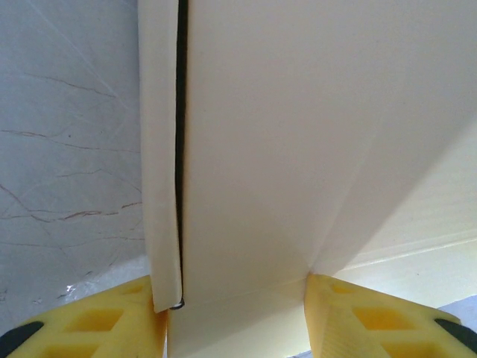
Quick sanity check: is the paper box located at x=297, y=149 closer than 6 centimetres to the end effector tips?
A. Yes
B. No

A

